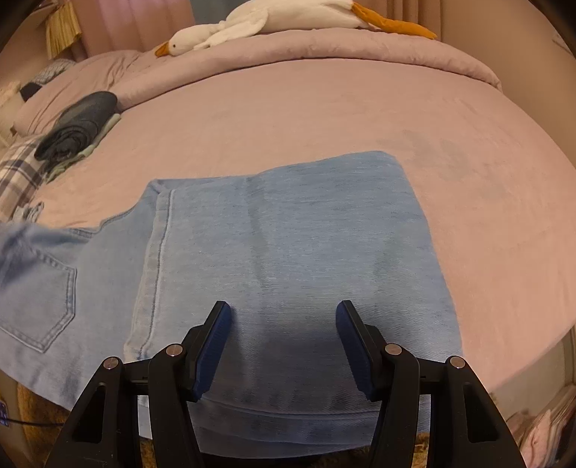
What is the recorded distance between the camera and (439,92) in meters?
0.321

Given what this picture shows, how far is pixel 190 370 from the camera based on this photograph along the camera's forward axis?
0.064 m

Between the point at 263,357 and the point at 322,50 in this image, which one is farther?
the point at 322,50

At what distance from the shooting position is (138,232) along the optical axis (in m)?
0.172

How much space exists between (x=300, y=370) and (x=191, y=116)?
1.298 ft

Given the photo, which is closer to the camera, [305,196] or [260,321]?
[260,321]

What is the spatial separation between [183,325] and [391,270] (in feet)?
0.430

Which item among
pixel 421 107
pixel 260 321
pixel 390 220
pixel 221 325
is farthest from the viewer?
pixel 421 107

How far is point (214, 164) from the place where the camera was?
23.3 centimetres

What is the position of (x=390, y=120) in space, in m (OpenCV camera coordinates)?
(0.135, -0.151, 0.256)

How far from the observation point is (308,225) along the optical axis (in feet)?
0.490

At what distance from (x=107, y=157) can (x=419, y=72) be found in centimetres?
71.3

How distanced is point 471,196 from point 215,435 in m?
0.279

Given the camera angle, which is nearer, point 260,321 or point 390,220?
point 260,321

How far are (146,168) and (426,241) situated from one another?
0.319m

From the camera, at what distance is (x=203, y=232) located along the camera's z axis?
0.516 feet

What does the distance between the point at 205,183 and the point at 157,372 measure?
0.503 feet

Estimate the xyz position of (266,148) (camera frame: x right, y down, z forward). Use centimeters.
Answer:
(-2.3, -9.2, 23.7)

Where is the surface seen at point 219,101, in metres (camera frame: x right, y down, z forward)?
(-0.122, -0.241, 0.355)

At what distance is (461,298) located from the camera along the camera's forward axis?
121mm

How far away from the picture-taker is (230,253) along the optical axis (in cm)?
14.7

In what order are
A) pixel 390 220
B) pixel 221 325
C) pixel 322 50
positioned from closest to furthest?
1. pixel 221 325
2. pixel 390 220
3. pixel 322 50

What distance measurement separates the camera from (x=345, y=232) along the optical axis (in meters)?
0.144
